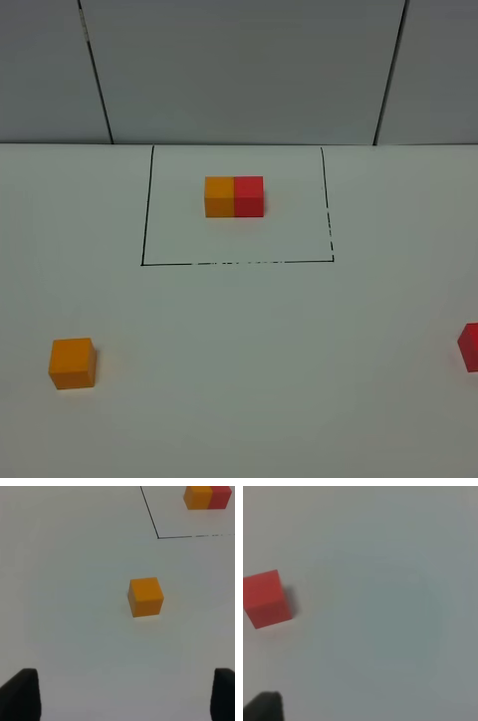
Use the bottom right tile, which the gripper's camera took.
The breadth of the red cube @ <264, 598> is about 41 mm.
